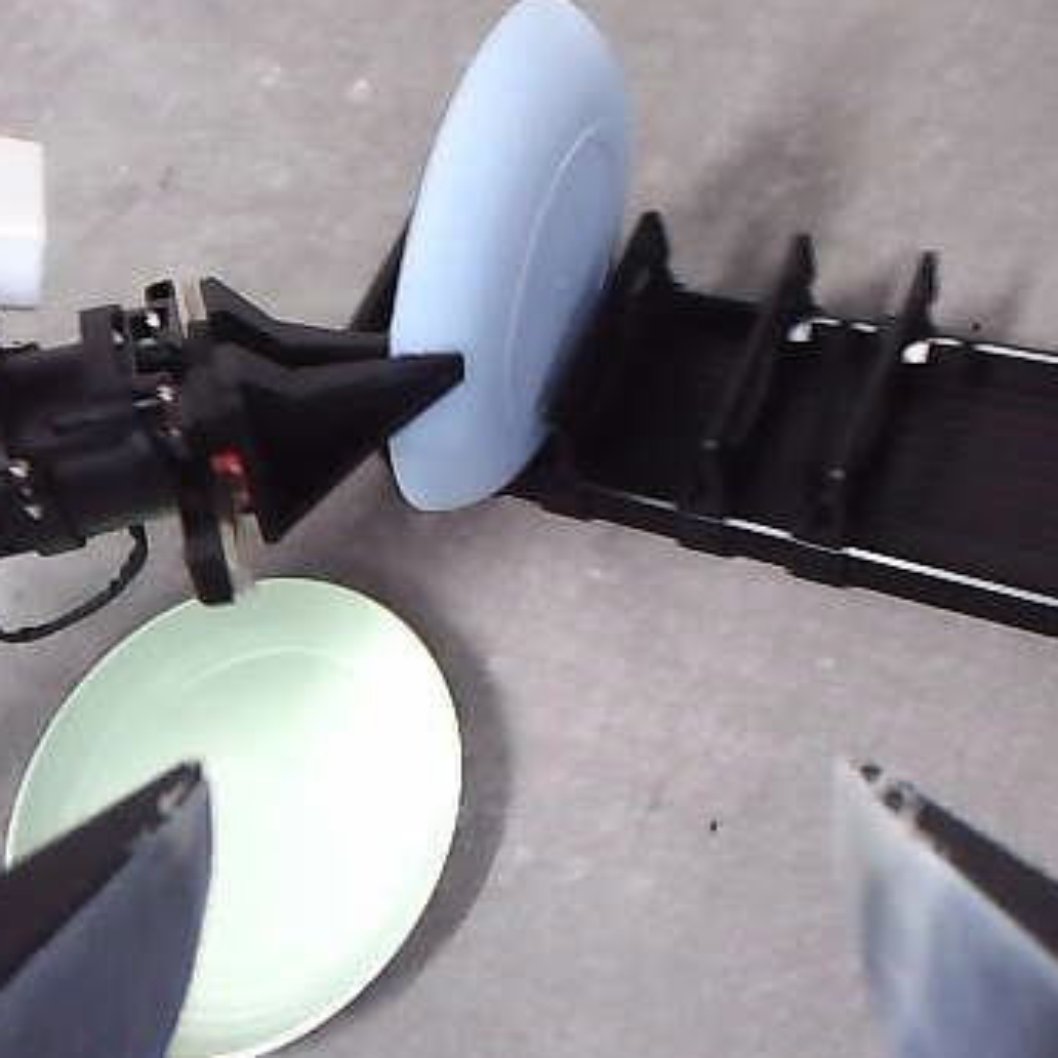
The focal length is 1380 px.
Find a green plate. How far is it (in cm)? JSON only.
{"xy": [266, 813], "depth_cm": 57.6}
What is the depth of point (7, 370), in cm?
43.5
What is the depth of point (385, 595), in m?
0.62
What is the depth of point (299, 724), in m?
0.59
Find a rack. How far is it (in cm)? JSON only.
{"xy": [988, 490], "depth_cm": 54.5}
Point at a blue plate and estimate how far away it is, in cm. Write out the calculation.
Location: (512, 229)
Endpoints: (420, 510), (584, 17)
Apparent span = √((584 − 420)² + (510 − 17)²) = 520 px
Physical span ≈ 19.1 cm
Depth = focal length × physical span ÷ apparent span = 1380 × 19.1 ÷ 520 = 50.7 cm
